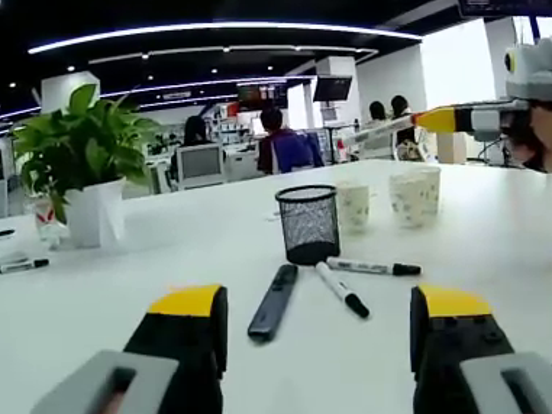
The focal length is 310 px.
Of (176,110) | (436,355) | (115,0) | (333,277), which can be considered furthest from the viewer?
(176,110)

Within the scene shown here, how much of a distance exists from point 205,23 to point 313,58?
8.259 ft

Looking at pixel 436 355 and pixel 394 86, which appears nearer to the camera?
pixel 436 355

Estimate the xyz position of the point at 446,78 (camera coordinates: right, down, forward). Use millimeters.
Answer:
(3021, -2198, 4453)

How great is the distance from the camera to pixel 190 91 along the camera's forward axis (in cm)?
565.1

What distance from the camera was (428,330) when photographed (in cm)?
7.9

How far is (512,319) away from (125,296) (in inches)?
17.90

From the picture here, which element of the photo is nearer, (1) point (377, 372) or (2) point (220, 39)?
(1) point (377, 372)

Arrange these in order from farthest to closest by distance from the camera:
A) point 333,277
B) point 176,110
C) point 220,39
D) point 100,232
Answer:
point 176,110, point 220,39, point 100,232, point 333,277

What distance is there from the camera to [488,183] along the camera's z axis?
0.672 meters

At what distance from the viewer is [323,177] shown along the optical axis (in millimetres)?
1142

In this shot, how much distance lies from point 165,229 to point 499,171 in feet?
3.177

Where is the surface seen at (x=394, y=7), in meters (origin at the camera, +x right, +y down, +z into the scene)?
(1.921, -3.236, 3.970)

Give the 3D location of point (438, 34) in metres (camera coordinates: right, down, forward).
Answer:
(2.935, -3.080, 4.332)

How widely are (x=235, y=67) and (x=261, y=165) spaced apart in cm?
374.8

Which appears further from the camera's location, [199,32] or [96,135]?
[199,32]

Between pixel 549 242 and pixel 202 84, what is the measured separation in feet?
20.420

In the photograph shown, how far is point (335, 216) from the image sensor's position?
1.420 feet

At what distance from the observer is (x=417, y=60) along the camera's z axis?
4.693 metres

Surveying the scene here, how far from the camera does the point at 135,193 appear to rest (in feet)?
9.997

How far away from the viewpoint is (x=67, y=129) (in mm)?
482

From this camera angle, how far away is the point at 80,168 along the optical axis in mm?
519

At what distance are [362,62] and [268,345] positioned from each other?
6.251 meters
